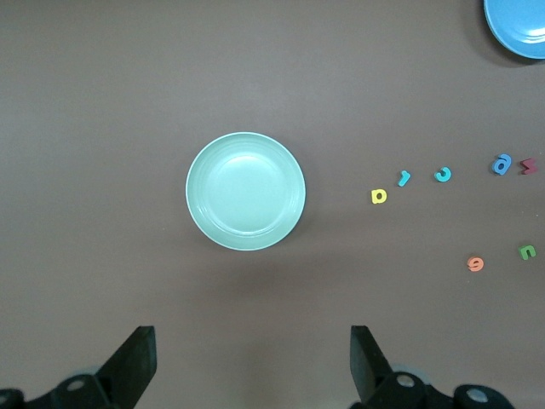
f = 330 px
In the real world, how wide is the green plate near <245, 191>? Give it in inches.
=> Around 7.8 in across.
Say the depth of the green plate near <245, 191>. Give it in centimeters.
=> 56.4 cm or so.
